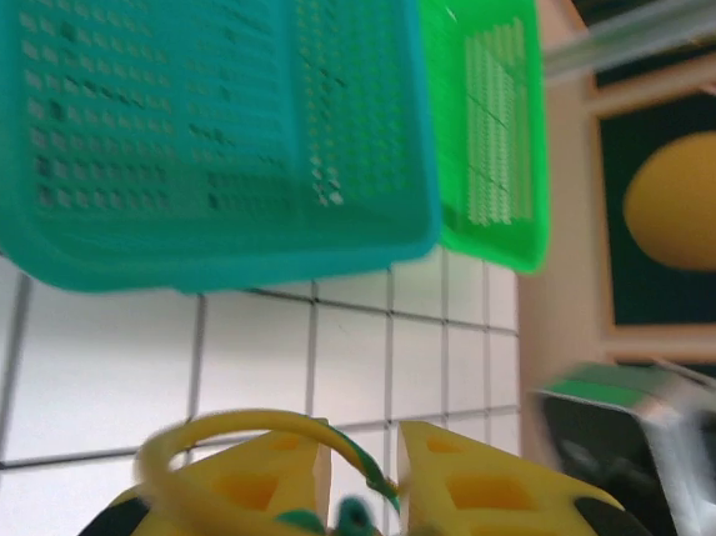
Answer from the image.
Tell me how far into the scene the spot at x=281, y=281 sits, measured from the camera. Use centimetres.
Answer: 23.4
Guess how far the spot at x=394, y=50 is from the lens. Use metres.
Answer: 0.341
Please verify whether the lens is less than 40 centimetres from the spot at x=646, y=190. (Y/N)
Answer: N
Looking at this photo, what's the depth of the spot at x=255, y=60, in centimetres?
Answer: 36.3
